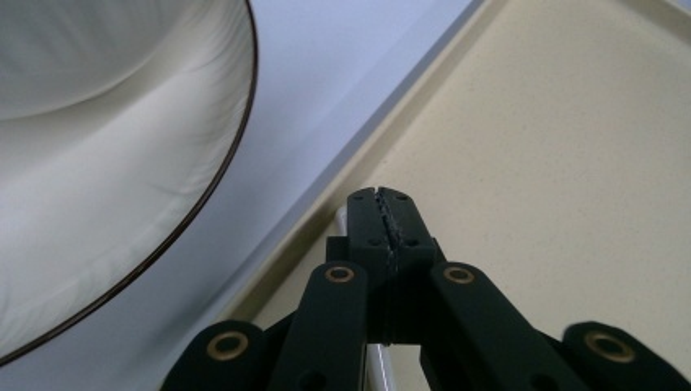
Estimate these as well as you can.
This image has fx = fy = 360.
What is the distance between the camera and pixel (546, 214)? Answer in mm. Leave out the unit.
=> 138
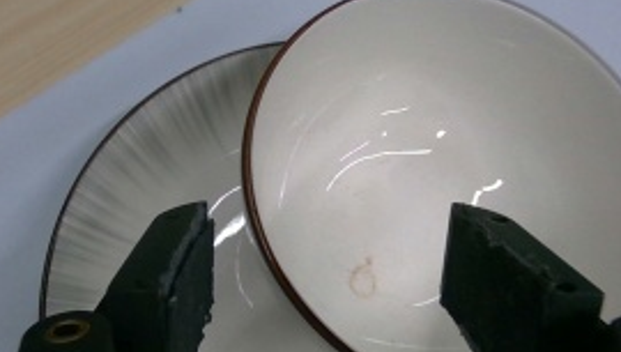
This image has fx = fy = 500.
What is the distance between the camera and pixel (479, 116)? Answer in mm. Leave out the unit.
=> 168
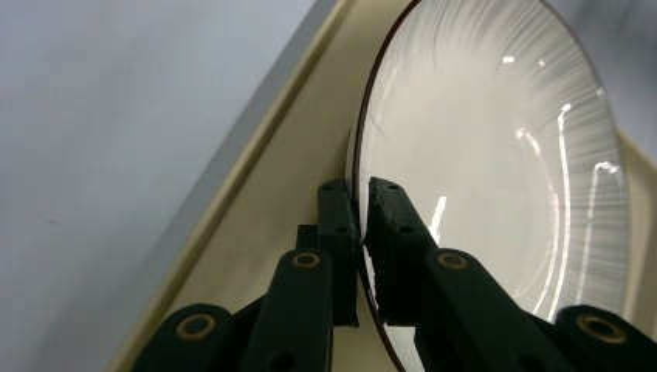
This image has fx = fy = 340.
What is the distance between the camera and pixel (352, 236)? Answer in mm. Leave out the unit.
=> 78
